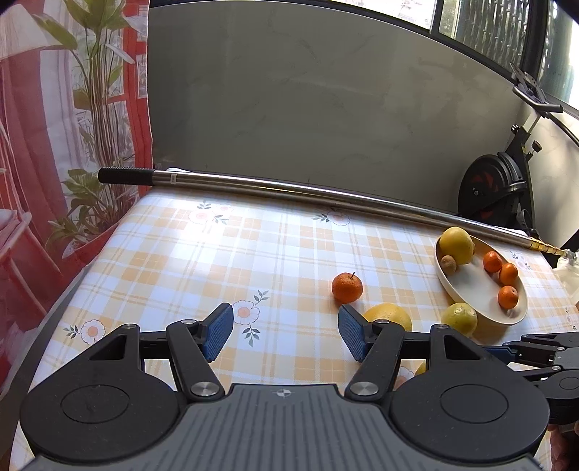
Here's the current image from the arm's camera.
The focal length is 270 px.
Prompt: what depth is the spot at pixel (329, 66) at
Roughly is fine.
Response: Close to 108 cm.

Prompt: how far apart the spot at pixel (329, 66) and the spot at pixel (422, 106)
Roughly is fine.
Response: 53 cm

Prompt: Depth check: is the spot at pixel (323, 178) in front of the spot at pixel (422, 106) from the camera's point of view? (yes/no)
Response: no

Prompt: Check if the spot at pixel (71, 162) is closer to camera than the spot at pixel (455, 94). (yes/no)
Response: yes

Prompt: Relative to the camera, is the spot at pixel (291, 265) farther off than the spot at pixel (240, 86)? (yes/no)
Response: no

